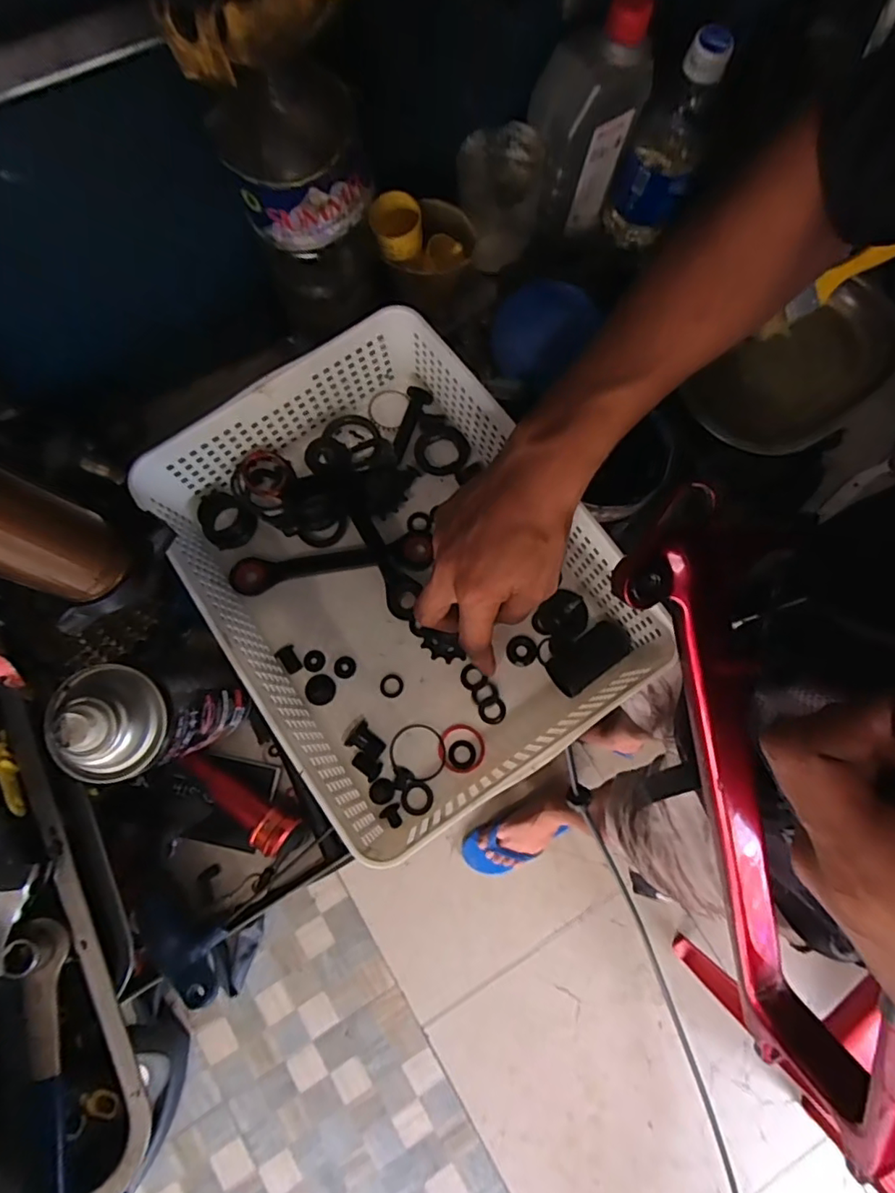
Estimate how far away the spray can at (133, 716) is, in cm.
34.2
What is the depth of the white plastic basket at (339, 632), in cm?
41.7
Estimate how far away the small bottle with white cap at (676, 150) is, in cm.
48.2
